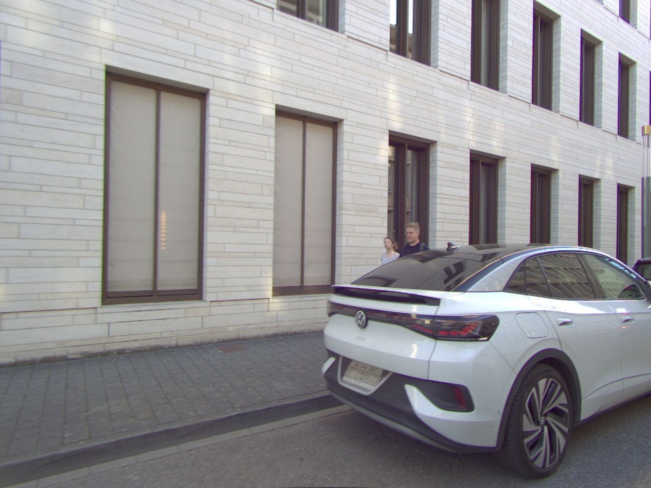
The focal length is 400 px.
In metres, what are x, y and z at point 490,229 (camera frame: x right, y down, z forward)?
(4.09, -0.35, 9.89)

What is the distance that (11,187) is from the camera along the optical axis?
15.4 feet

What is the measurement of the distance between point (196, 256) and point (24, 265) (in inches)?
81.1

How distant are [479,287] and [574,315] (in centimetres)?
93

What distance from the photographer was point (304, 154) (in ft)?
23.2

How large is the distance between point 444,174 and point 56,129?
692 centimetres

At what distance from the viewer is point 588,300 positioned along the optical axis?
333 cm

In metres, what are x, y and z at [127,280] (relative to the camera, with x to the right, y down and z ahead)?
(-2.73, 0.49, 5.55)

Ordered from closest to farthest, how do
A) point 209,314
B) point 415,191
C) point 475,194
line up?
1. point 209,314
2. point 415,191
3. point 475,194

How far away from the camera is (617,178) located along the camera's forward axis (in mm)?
13034

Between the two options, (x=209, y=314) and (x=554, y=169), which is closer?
(x=209, y=314)

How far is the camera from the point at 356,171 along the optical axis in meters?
7.33

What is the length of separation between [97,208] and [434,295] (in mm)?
4557

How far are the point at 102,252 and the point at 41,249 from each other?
2.29ft

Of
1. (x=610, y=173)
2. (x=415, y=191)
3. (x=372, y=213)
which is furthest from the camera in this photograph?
(x=610, y=173)

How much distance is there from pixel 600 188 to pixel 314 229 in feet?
33.7

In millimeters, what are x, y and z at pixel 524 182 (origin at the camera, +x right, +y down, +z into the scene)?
(5089, -1506, 10210)

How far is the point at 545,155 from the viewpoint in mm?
10809

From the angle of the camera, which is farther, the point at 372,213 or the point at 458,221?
the point at 458,221

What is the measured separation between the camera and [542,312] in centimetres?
285

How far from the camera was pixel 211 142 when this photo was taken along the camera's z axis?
591 cm

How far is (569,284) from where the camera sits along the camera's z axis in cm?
329

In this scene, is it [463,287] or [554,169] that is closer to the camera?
[463,287]
